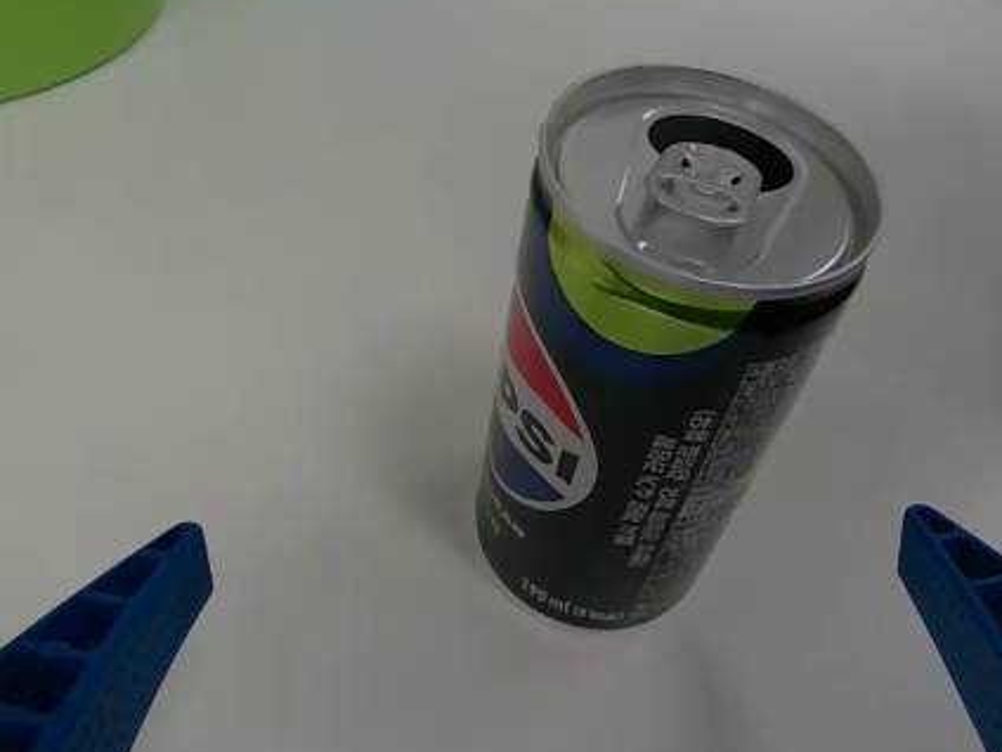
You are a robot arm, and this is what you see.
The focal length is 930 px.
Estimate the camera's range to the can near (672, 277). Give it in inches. Looks like 4.8 in.
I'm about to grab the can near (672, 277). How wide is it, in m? It's about 0.047 m across.
